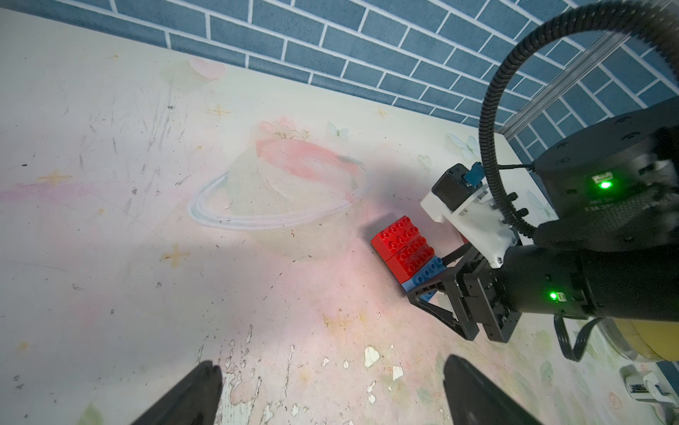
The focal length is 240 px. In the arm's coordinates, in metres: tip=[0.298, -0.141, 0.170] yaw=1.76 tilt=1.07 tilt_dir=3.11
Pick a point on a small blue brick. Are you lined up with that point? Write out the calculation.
Small blue brick: pixel (411, 284)
Spot straight below the gripper: (267, 377)
Error right in the picture ≈ 0.153 m
Error up in the picture ≈ 0.091 m
Picture right, in the arm's axes = (cos(yaw), sin(yaw)) = (cos(1.76), sin(1.76)) = (-0.188, 0.982)
Picture up, in the arm's axes = (-sin(yaw), cos(yaw)) = (-0.982, -0.188)
Move = error right × picture right + error up × picture up = 0.153 × (-0.188, 0.982) + 0.091 × (-0.982, -0.188) = (-0.118, 0.133) m
New position = tip + move = (0.298, -0.141) + (-0.118, 0.133) = (0.180, -0.008) m
Length of the move = √((-0.118)² + 0.133²) = 0.178 m
Lined up (within 0.02 m)? 0.178 ≥ 0.02, so no
